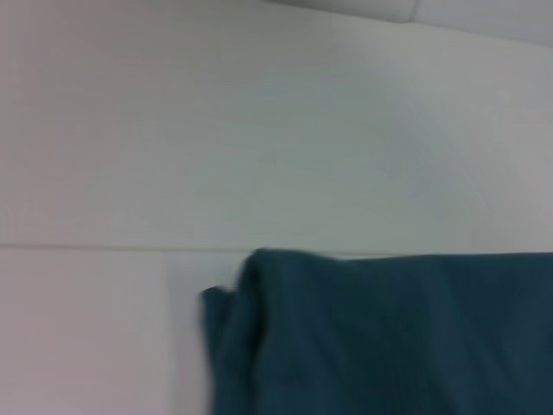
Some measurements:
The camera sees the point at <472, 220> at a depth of 42.5 centimetres.
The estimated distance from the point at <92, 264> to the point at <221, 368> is 10.0 centimetres.
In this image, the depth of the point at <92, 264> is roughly 29.6 centimetres.
